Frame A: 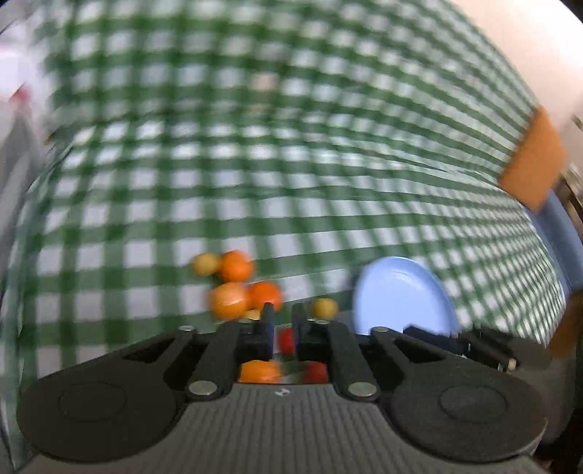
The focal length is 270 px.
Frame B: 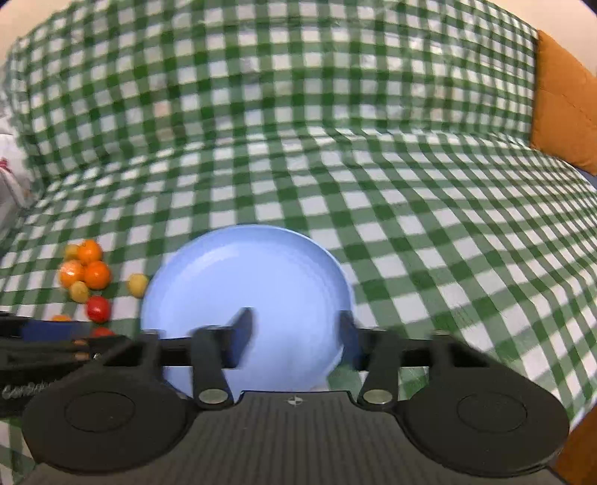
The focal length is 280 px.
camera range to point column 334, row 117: 0.541 metres
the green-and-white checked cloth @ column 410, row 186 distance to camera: 0.407 metres
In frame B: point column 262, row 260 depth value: 0.303 metres
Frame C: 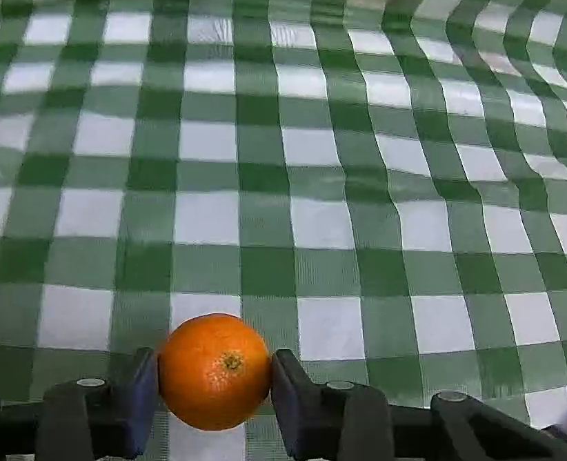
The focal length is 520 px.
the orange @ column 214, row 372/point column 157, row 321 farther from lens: point column 157, row 321
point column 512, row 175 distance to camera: 0.330 metres
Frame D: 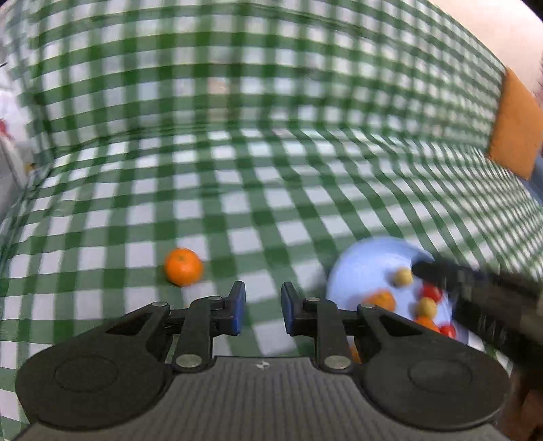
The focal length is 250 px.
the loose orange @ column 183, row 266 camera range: 0.236 metres
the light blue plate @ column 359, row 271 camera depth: 0.276 metres
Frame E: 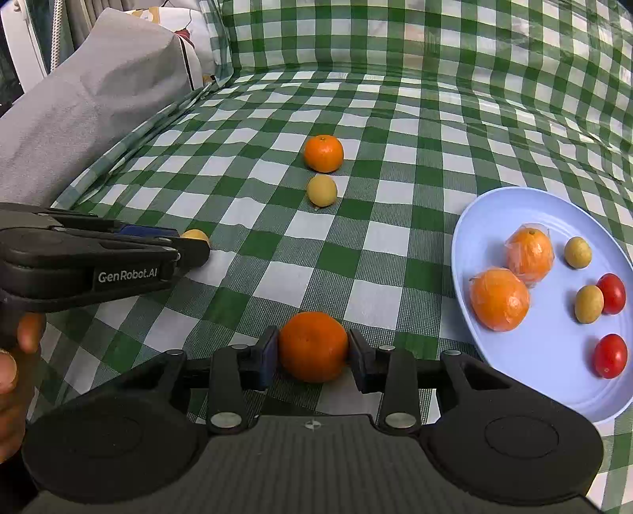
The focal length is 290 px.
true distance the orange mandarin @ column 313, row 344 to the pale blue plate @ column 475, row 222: 0.155 metres
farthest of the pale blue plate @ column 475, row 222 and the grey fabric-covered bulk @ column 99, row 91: the grey fabric-covered bulk
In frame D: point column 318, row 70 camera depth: 0.416 metres
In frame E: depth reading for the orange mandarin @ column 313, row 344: 0.127 metres
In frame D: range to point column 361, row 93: 0.468 metres
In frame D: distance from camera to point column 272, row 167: 0.389 metres
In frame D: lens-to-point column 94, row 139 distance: 0.362 metres
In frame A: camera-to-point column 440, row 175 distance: 0.633 metres
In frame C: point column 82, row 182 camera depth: 0.262 metres
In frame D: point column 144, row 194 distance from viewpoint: 0.316 metres
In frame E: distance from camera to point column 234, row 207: 0.253 metres
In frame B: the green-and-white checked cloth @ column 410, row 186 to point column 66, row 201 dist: 0.623 metres
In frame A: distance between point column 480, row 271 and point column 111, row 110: 0.797 metres
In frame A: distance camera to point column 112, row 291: 0.240 metres
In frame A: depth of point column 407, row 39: 0.405 metres
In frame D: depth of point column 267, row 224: 0.314 metres
